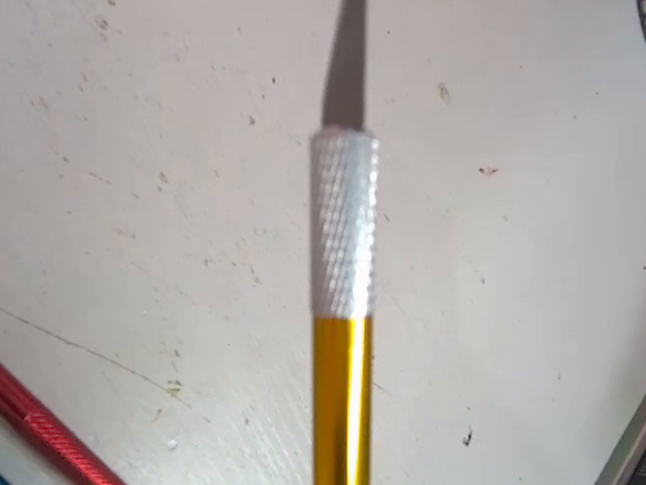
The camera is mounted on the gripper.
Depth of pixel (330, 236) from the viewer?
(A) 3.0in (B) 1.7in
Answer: (A) 3.0in
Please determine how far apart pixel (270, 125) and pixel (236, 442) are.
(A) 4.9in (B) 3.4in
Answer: (B) 3.4in
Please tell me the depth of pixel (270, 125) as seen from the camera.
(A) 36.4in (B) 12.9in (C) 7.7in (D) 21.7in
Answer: (C) 7.7in
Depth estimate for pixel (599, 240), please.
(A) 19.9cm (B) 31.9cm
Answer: (B) 31.9cm
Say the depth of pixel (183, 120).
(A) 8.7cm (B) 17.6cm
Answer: (B) 17.6cm
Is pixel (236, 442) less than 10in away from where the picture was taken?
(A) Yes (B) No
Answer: (A) Yes
